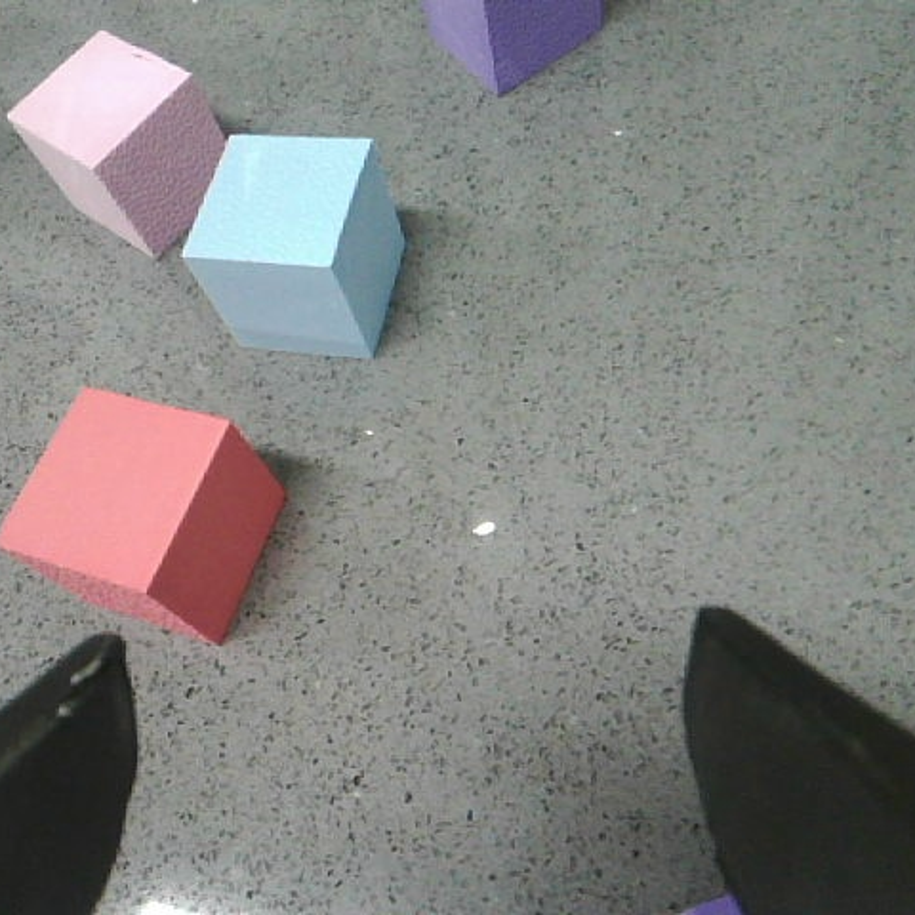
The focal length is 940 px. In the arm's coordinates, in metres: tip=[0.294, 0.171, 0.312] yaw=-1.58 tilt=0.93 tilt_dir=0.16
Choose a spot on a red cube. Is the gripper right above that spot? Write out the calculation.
Red cube: at (145, 509)
Going straight down, the gripper lands at: (572, 882)
Gap right in the image: about -0.117 m
Gap up in the image: about 0.104 m
Image right, in the arm's axes = (cos(yaw), sin(yaw)) = (cos(-1.58), sin(-1.58)) = (-0.009, -1.000)
Image up, in the arm's axes = (-sin(yaw), cos(yaw)) = (1.000, -0.009)
Move = gap right * image right + gap up * image up = -0.117 * (-0.009, -1.000) + 0.104 * (1.000, -0.009) = (0.105, 0.116) m
Goal = tip + move = (0.294, 0.171) + (0.105, 0.116) = (0.399, 0.287) m
Distance to move = sqrt(0.105^2 + 0.116^2) = 0.156 m
Lined up (within 0.02 m)? 0.156 >= 0.02, so no
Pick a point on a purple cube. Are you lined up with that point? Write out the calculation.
Purple cube: at (506, 39)
Going straight down, the gripper lands at: (572, 882)
Gap right in the image: about 0.010 m (measured in the arm's xy plane; from this camera angle, the point appears left of the landing spot)
Gap up in the image: about 0.330 m
Image right, in the arm's axes = (cos(yaw), sin(yaw)) = (cos(-1.58), sin(-1.58)) = (-0.009, -1.000)
Image up, in the arm's axes = (-sin(yaw), cos(yaw)) = (1.000, -0.009)
Move = gap right * image right + gap up * image up = 0.010 * (-0.009, -1.000) + 0.330 * (1.000, -0.009) = (0.330, -0.013) m
Goal = tip + move = (0.294, 0.171) + (0.330, -0.013) = (0.624, 0.158) m
Distance to move = sqrt(0.330^2 + (-0.013)^2) = 0.330 m
Lined up (within 0.02 m)? 0.330 >= 0.02, so no
